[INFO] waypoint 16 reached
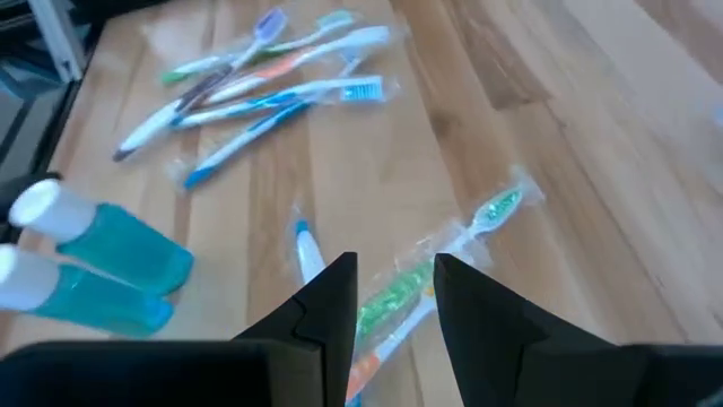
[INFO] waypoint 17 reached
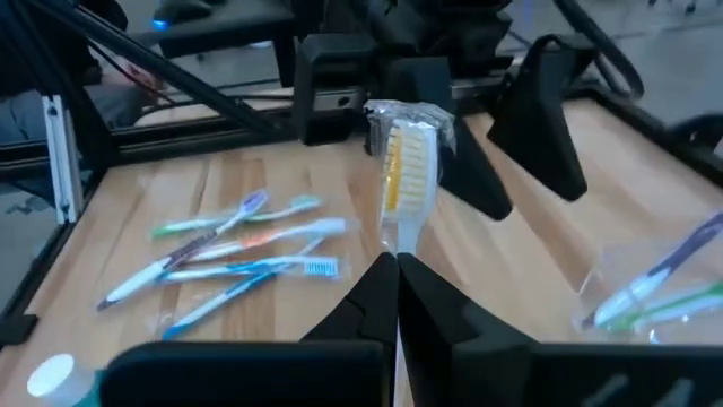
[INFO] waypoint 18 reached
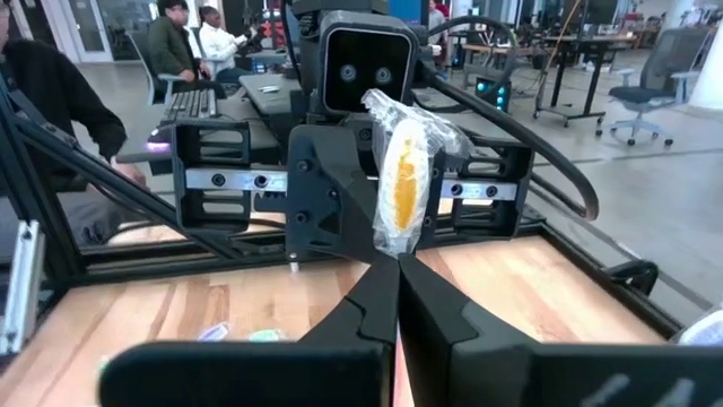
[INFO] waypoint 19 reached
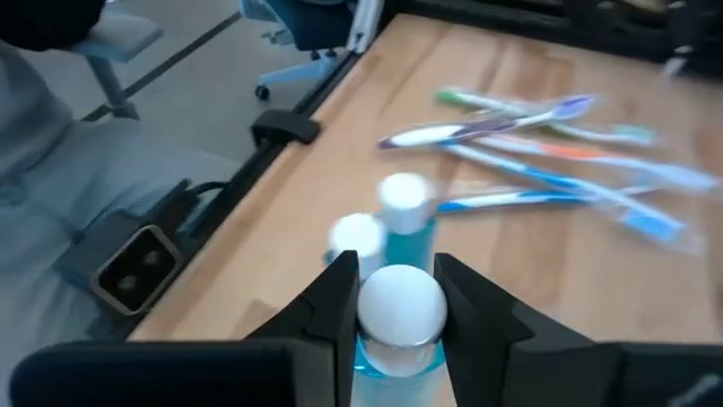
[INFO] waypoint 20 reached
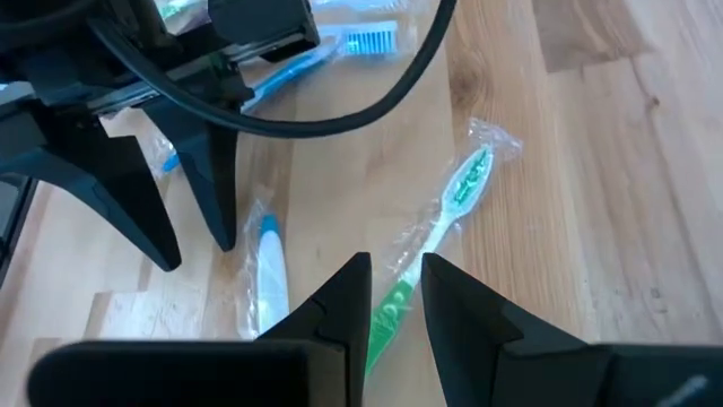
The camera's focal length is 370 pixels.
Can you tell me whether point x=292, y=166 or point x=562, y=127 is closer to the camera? Point x=562, y=127
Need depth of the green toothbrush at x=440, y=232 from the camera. Around 15.9 cm
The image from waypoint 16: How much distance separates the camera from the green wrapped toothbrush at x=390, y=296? Around 19.9 cm
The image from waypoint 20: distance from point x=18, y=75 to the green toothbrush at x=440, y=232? Around 17.6 cm
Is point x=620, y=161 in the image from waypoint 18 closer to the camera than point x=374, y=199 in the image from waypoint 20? No
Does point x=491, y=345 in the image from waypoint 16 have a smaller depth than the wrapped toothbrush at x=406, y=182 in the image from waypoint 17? Yes
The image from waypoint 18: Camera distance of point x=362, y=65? Around 18.8 cm
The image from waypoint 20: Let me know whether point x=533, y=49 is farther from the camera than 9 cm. Yes
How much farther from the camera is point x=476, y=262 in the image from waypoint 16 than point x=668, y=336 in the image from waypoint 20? 7.9 cm
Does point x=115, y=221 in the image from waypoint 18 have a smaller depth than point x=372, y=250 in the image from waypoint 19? No
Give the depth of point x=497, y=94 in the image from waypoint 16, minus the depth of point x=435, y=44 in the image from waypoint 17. 7.0 cm
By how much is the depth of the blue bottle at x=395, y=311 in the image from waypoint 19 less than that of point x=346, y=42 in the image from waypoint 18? 9.5 cm
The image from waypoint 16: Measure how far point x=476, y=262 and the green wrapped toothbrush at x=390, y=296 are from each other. Around 5.0 cm
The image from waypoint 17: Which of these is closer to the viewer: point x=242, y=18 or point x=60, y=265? Point x=60, y=265
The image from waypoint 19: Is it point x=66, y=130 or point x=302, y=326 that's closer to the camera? Point x=302, y=326
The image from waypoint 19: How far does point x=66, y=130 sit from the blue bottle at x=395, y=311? Around 74.3 cm
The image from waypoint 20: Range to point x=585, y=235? Around 13.9 cm
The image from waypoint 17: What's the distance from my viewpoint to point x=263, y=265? Around 34.4 cm
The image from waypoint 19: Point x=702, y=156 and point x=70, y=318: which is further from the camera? Point x=70, y=318
